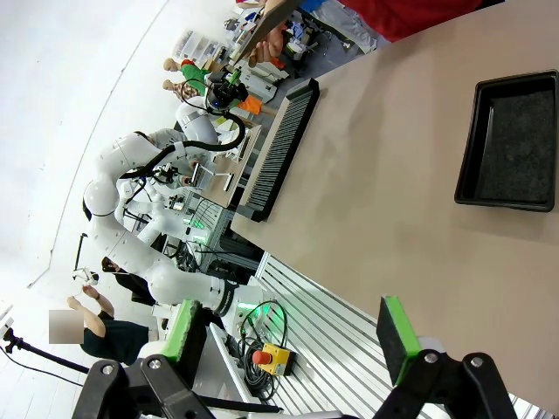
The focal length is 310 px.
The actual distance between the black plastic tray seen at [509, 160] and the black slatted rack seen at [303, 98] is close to 773 mm.
